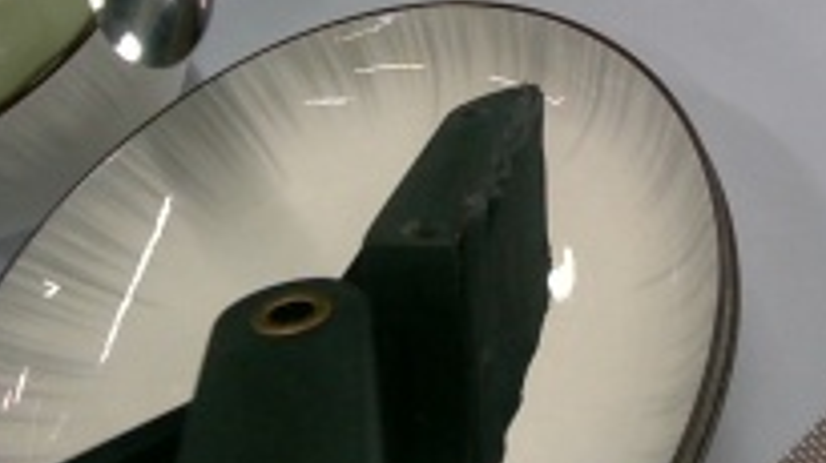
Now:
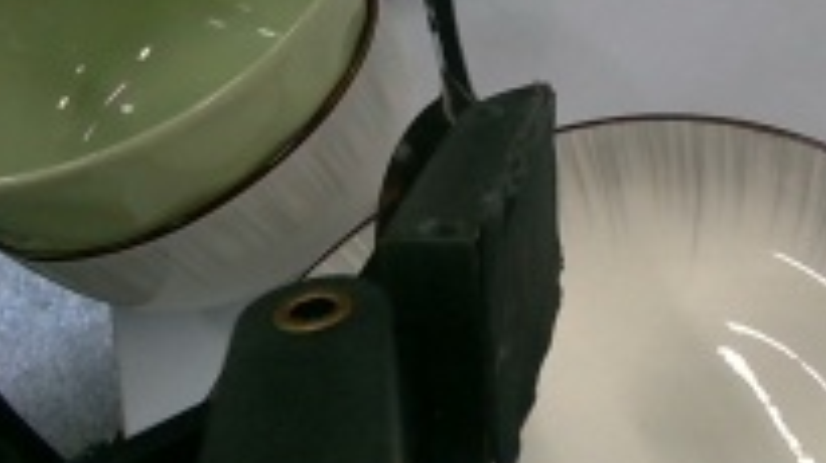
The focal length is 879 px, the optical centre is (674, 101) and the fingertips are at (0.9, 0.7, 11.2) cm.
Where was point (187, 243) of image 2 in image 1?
out of view
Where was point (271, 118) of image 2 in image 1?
[27, 43]
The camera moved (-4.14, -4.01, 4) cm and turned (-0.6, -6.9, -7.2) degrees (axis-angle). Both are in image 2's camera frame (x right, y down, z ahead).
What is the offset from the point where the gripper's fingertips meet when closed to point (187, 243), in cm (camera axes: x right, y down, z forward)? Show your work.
In image 1: out of view, so can't triangulate
Estimated depth ≈ 19.8 cm
Right of the camera = (x - centre x) · depth / focal length = (187 - 674) · 19.8 / 879 = -11.0 cm
Down from the camera = (y - centre y) · depth / focal length = (243 - 101) · 19.8 / 879 = 3.2 cm
Offset = (right, down, depth) - fingertips = (-11.0, 3.2, 19.8) - (0.9, 0.7, 11.2) = (-11.9, 2.5, 8.6) cm
Between the fingers? no
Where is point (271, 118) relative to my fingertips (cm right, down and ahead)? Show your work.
In image 1: (27, 43)
Lens distortion: small
Corrected for the turn = (27, 43) rotated by (0.6, 6.9, 7.2) degrees = (188, -30)
Disparity in y = -30 - 118 = -148 px
Pixels from centre = -30 - 101 = -131 px
Depth = (focal length · move down - pixels from centre · move ahead) / disparity = (879 · (-4.01) - (-131) · 4) / (-148) = (-3524.79 - (-524)) / (-148) = -3000.79 / (-148) = 20.3 cm
Right of the camera = (x - centre x) · depth / focal length = (271 - 674) · 20.3 / 879 = -9.3 cm
Down from the camera = (y - centre y) · depth / focal length = (118 - 101) · 20.3 / 879 = 0.4 cm
Offset = (right, down, depth) - fingertips = (-9.3, 0.4, 20.3) - (0.9, 0.7, 11.2) = (-10.2, -0.3, 9.1) cm
Between the fingers? no
